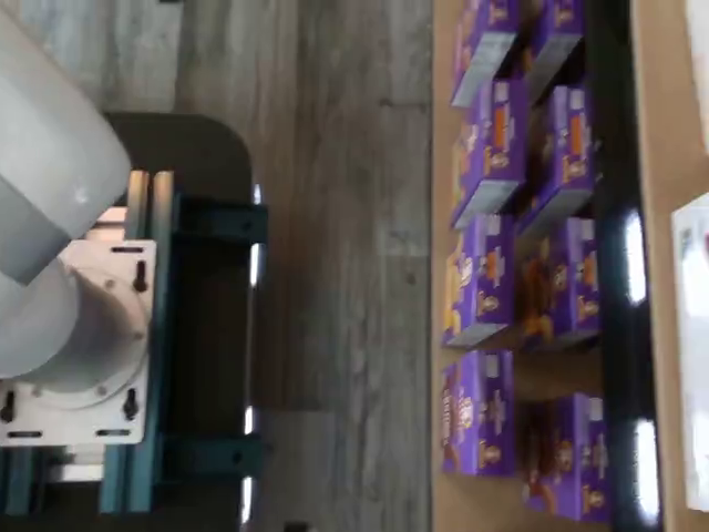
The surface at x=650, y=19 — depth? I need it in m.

Roughly 0.371 m.

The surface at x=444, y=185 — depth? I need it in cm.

It's 105.2 cm away.

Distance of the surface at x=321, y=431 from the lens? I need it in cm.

Roughly 101.2 cm.

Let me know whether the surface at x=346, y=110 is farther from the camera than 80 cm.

yep

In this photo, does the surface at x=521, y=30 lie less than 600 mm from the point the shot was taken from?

nope

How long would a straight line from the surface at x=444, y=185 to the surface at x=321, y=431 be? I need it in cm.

approx 42.6 cm

